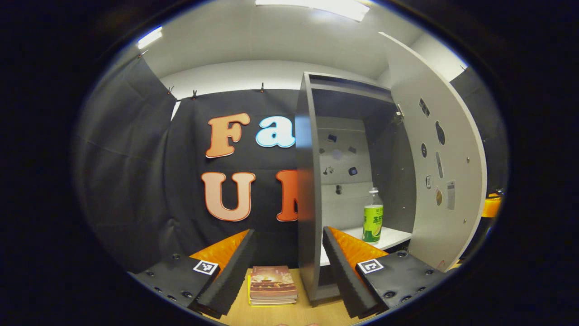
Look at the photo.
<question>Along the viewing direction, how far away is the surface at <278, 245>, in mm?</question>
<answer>646 millimetres</answer>
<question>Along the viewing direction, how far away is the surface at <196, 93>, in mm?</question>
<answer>989 millimetres</answer>
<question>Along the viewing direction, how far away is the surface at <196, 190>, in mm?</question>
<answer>701 millimetres</answer>
